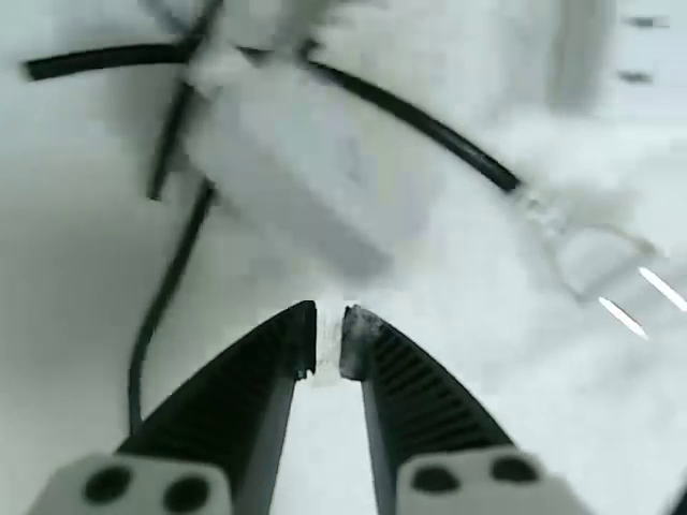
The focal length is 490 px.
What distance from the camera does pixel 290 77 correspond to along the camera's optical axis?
131mm

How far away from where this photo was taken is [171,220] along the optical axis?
0.445ft

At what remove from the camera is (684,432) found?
0.515 feet

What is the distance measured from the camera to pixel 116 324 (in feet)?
0.455

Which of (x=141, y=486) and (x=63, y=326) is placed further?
(x=63, y=326)

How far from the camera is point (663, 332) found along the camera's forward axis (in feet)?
0.494

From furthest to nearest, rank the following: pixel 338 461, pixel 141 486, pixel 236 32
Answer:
pixel 338 461, pixel 236 32, pixel 141 486

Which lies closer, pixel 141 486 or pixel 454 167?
pixel 141 486

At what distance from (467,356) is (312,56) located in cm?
9.8

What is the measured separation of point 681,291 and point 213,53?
0.153m

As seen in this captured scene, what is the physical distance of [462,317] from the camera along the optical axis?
14.6 cm

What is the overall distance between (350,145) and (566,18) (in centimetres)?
6.8

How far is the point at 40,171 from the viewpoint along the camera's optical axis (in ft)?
0.428

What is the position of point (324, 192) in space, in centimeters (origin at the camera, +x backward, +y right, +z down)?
(-13.5, -0.4, -1.6)

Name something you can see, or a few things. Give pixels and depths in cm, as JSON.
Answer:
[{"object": "blurred white block", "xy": [302, 182], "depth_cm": 13.4}]

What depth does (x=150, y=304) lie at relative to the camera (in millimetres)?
139

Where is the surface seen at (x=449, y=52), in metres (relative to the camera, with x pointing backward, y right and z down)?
(-0.133, 0.030, -0.054)

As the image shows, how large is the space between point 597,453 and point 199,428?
0.132m
